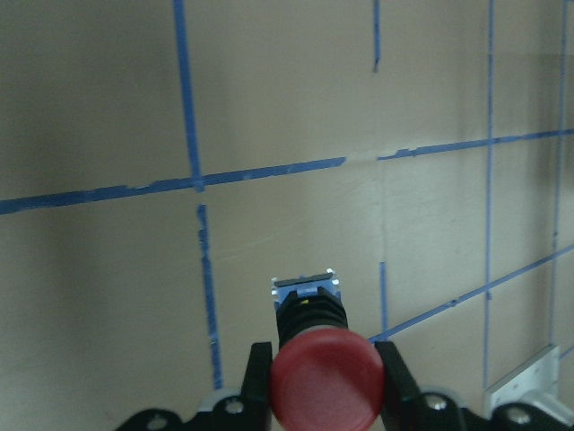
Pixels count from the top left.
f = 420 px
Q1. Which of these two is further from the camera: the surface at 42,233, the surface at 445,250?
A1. The surface at 445,250 is the more distant one.

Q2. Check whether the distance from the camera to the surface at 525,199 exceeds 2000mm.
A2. no

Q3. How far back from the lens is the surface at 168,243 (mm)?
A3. Looks like 381mm.

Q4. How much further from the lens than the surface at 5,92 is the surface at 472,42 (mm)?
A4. It's 304mm deeper.

